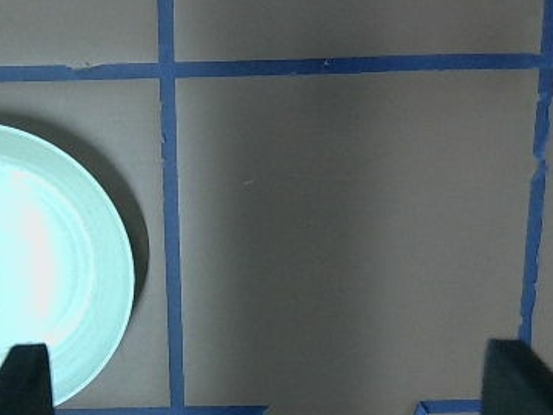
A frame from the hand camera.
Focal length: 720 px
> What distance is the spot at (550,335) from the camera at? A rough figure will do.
509 mm
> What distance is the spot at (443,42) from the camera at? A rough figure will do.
454 mm
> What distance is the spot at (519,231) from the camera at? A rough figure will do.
489 mm
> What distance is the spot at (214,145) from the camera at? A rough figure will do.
457 mm
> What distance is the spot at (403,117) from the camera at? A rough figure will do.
463 mm
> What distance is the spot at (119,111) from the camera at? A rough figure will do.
447 mm
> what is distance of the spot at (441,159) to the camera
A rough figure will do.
472 mm
